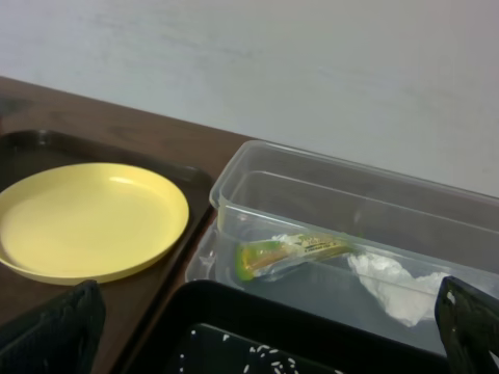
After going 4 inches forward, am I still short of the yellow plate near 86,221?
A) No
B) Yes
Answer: B) Yes
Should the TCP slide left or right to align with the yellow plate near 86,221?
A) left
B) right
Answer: A) left
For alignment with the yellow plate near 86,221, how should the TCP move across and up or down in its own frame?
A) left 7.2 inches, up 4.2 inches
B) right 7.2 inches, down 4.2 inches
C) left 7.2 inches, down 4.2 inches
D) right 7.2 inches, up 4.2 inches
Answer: C) left 7.2 inches, down 4.2 inches
